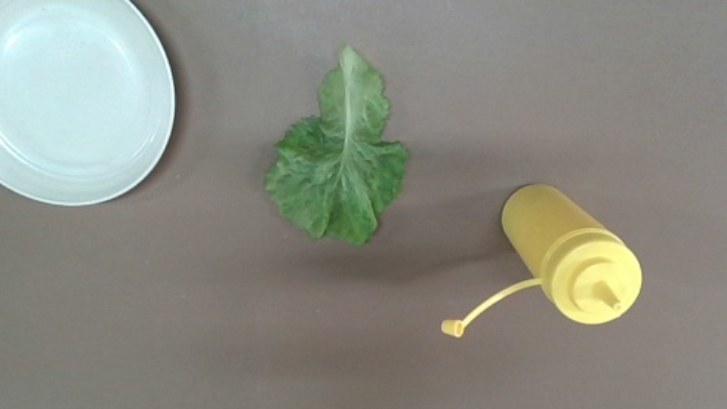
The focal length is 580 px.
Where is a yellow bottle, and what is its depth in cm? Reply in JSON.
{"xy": [587, 271], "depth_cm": 37.3}
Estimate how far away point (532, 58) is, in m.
0.498
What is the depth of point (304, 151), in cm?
50.6
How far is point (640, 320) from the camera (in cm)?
57.6
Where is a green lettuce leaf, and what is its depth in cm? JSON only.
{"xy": [333, 178], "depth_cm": 50.9}
